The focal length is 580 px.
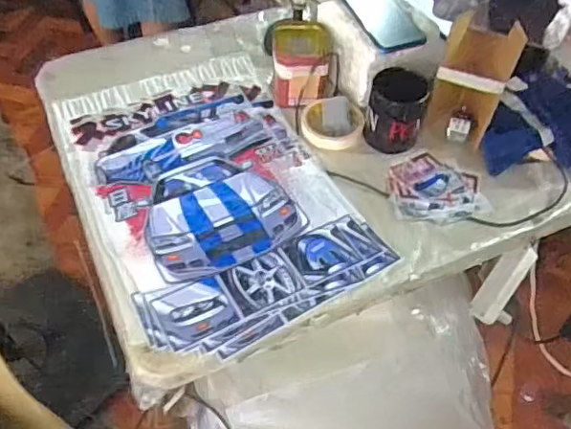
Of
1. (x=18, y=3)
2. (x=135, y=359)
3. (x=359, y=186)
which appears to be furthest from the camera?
(x=18, y=3)

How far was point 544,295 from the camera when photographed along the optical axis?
75.69 inches

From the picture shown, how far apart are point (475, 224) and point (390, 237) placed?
12.4cm

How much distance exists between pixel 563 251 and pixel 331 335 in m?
1.02

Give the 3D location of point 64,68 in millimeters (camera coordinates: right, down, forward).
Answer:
(-376, -248, 987)

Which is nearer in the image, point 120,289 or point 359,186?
point 120,289

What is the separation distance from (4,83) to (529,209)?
2073 millimetres

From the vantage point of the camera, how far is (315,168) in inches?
34.17

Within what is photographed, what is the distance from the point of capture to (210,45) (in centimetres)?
103.5

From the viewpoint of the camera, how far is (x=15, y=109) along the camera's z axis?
2125mm

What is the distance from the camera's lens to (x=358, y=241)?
0.78m

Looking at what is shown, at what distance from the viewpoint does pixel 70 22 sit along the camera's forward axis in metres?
2.65

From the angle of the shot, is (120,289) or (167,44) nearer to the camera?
(120,289)

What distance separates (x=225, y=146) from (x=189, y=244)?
0.630 feet

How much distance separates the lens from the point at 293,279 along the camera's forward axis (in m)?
0.73

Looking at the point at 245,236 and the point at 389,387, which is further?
the point at 245,236

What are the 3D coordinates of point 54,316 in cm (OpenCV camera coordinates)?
(-63.5, 27.9, 159.2)

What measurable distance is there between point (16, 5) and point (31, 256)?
4.135 feet

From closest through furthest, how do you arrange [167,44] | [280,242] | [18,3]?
[280,242]
[167,44]
[18,3]

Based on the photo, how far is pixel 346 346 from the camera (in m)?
1.15

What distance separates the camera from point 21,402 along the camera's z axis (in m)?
0.88

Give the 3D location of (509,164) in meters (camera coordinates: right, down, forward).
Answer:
(0.337, -0.076, 0.874)

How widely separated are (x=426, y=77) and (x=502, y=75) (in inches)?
4.31
